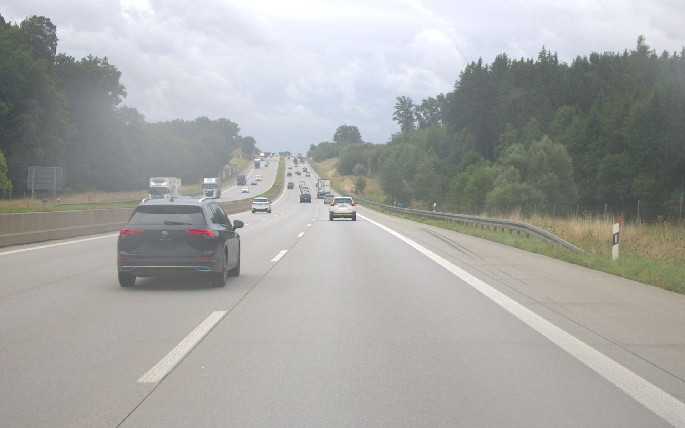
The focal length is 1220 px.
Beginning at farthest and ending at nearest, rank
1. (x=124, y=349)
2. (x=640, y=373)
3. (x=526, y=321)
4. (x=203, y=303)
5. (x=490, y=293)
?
(x=490, y=293), (x=203, y=303), (x=526, y=321), (x=124, y=349), (x=640, y=373)

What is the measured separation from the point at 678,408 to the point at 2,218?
95.4 ft

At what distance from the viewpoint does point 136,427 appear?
7.96 metres

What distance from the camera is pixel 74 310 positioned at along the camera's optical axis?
52.4ft

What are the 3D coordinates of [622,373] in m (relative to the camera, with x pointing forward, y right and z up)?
(10.63, 2.45, -1.42)

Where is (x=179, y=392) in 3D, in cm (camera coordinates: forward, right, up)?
(948, -125, -141)

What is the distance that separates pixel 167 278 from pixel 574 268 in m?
11.6

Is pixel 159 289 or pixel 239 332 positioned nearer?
pixel 239 332

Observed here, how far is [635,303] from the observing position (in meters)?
17.5

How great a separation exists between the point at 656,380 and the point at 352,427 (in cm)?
345

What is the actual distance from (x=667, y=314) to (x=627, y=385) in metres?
6.29

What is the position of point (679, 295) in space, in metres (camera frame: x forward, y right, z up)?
(18.89, 5.23, -1.32)

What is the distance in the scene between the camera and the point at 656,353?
39.1 feet

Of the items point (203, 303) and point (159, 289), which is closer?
point (203, 303)

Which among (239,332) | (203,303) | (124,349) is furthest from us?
(203,303)

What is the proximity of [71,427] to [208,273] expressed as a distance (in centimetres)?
904

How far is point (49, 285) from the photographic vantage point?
20.1 m

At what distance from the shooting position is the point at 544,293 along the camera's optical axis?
19253mm

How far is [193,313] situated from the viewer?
1565 centimetres

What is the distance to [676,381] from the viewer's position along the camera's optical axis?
1018 centimetres

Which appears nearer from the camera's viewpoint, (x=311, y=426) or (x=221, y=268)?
(x=311, y=426)

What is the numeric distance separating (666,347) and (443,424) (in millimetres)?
4972

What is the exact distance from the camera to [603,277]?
2326 cm
